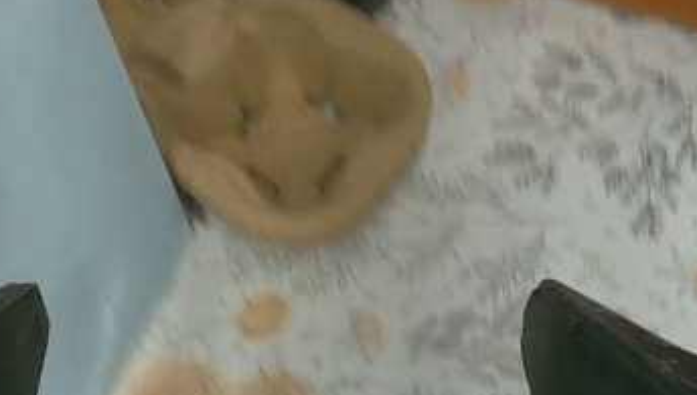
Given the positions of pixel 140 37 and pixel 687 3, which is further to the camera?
pixel 687 3

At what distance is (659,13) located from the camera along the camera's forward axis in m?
0.43

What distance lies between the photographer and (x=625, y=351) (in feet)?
0.36

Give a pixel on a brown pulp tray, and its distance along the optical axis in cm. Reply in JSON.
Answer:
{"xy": [268, 102], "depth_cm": 39.6}

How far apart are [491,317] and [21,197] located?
0.683 ft

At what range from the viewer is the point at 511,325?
0.37 m

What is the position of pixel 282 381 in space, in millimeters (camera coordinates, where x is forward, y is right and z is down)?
(358, -28, 75)

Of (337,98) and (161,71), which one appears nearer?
(161,71)

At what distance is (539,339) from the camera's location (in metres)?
0.14

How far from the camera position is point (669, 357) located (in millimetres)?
109

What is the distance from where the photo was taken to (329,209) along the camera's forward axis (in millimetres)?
332

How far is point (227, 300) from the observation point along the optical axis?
1.220 ft

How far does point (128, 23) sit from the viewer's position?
0.41 metres

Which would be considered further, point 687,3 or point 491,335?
point 687,3

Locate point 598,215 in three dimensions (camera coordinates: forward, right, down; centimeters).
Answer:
(39.0, 10.8, 0.8)

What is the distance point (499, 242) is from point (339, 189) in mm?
86

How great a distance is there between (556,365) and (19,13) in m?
0.15

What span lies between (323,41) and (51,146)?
0.527ft
